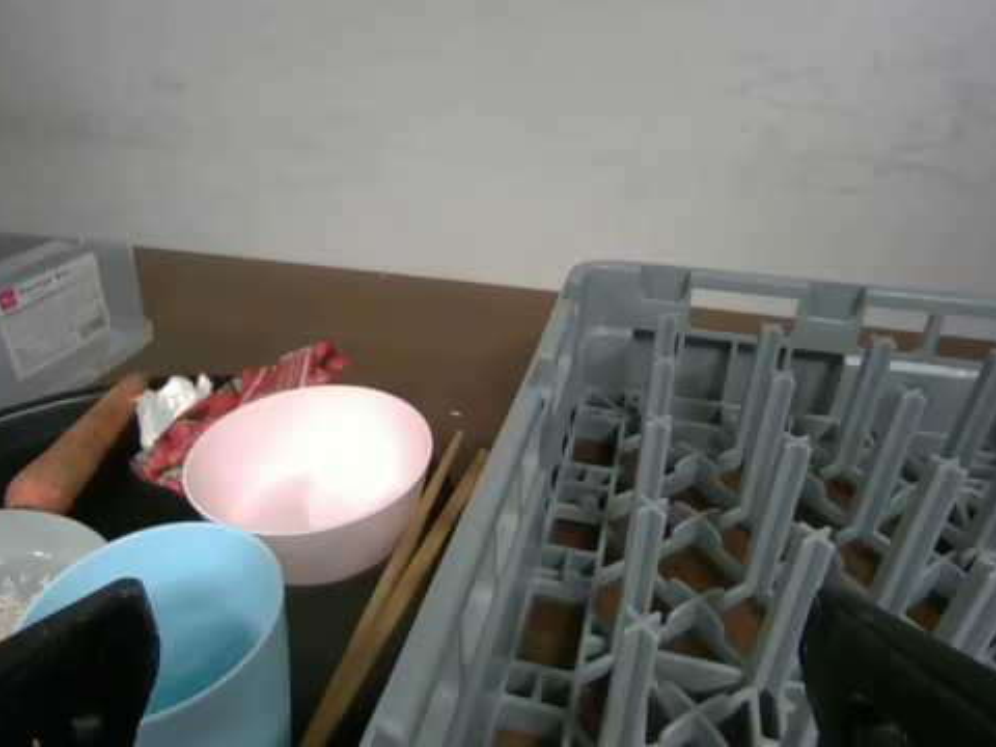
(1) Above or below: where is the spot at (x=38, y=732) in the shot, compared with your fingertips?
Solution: Below
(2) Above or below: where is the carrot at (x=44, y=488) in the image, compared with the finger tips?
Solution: Above
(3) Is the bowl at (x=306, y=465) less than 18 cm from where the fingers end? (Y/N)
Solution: N
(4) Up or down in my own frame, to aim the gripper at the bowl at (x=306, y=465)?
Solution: Down
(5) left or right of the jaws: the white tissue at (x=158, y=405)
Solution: Left
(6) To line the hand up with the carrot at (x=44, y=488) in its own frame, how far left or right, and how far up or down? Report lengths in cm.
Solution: 22.0 cm to the left / 12.6 cm down
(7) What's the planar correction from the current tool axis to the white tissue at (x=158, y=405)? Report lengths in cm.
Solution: 19.4 cm to the left / 12.1 cm down
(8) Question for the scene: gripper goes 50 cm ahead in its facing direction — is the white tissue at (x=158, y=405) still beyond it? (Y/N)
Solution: N
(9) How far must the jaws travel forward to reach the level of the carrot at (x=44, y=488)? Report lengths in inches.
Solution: 8.4 in
